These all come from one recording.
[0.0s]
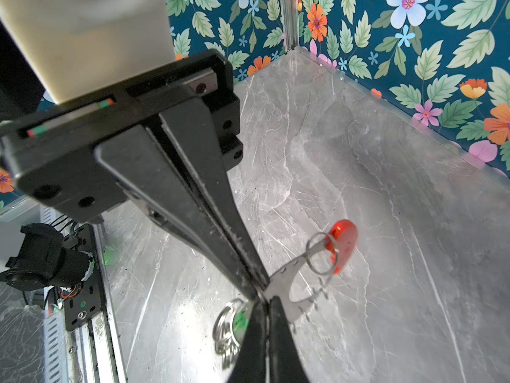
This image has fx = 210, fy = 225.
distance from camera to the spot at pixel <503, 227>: 333 millimetres
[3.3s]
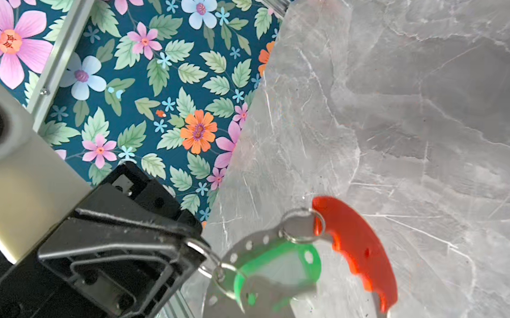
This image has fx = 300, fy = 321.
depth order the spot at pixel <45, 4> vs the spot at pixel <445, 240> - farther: the spot at pixel <45, 4>
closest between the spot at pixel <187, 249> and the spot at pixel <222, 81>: the spot at pixel <187, 249>
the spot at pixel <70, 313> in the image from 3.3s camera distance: 158 millimetres
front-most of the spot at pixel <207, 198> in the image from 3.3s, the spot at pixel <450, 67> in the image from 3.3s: the spot at pixel <450, 67> in the image from 3.3s
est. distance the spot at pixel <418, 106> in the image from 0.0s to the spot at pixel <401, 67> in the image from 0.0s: 90 millimetres
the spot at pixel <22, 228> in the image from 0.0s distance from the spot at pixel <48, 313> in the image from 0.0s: 198 millimetres
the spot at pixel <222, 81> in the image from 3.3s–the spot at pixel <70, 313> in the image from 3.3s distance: 694 millimetres
